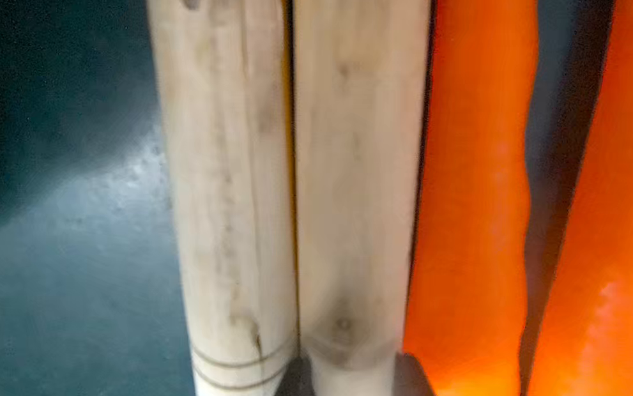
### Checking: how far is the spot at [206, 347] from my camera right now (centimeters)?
The spot at [206, 347] lies at roughly 8.8 cm from the camera.

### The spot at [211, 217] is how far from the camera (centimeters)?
The spot at [211, 217] lies at roughly 7.4 cm from the camera.

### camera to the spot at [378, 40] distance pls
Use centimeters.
Seen from the camera, the spot at [378, 40] lies at a depth of 6.0 cm.

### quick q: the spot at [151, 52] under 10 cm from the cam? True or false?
true

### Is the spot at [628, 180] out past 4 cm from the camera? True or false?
true

